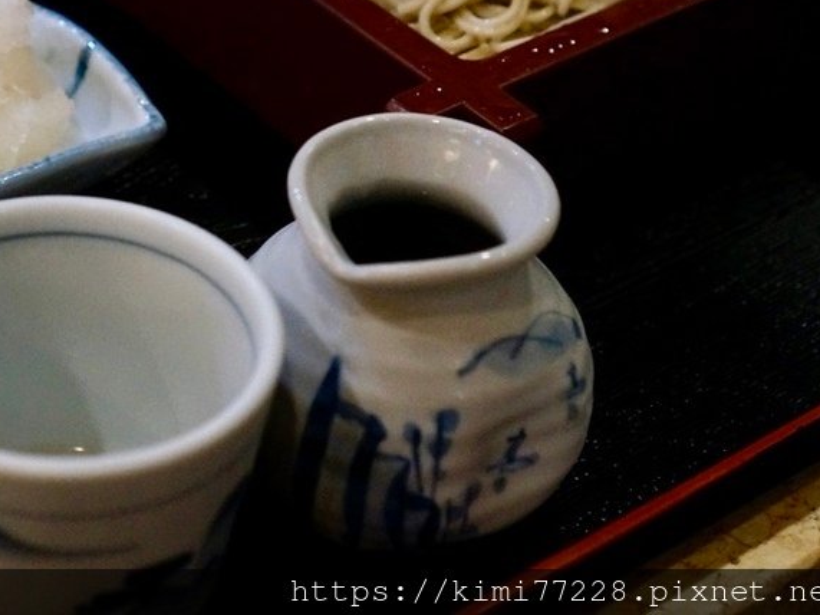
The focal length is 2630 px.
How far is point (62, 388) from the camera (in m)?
0.519
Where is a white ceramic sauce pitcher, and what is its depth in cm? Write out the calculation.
Position in the image: (422, 336)
Opposite edges: (411, 114), (434, 543)
Span in the image = √((434 − 411)² + (543 − 114)²) = 430 px
Physical span ≈ 8.1 cm
Distance from the camera = focal length × physical span / span in the image = 2630 × 8.1 / 430 = 49.5 cm
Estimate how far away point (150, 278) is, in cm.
50.5
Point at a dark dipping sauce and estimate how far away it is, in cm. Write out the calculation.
Position in the image: (408, 229)
Opposite edges: (331, 224), (501, 236)
Span in the image = √((501 − 331)² + (236 − 224)²) = 170 px
Physical span ≈ 3.3 cm
Distance from the camera = focal length × physical span / span in the image = 2630 × 3.3 / 170 = 51.1 cm
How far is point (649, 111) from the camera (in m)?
0.623
